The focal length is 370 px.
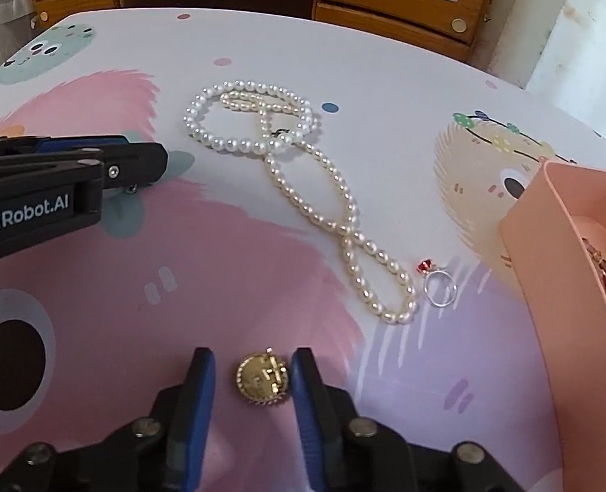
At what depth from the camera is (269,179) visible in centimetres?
17.6

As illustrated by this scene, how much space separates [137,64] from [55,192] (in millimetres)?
209

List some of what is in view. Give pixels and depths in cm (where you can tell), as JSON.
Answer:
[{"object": "gold pendant", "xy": [263, 379], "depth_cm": 12.3}, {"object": "silver ring", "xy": [439, 286]}, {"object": "pink tray", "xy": [541, 235], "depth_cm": 14.6}, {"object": "counter", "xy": [144, 283], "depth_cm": 13.8}, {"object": "pearl necklace", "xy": [298, 187]}]

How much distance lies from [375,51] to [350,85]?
71 mm

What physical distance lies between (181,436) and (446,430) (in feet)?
0.337

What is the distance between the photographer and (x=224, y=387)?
121 mm

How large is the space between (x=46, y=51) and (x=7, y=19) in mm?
920

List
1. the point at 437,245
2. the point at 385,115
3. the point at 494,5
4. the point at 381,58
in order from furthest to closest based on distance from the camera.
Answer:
1. the point at 494,5
2. the point at 381,58
3. the point at 385,115
4. the point at 437,245

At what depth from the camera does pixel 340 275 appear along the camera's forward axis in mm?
152

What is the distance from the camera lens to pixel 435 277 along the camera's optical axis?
0.517 ft

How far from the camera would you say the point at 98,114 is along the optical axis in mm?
195

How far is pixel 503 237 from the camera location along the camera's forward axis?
0.176 metres

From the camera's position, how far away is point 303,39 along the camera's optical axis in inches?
10.57

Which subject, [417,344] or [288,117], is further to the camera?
[288,117]

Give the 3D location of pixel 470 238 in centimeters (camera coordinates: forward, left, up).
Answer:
(17.3, -8.7, 0.5)

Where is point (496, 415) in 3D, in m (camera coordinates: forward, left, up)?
(0.126, -0.084, -0.069)

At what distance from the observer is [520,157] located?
0.729ft
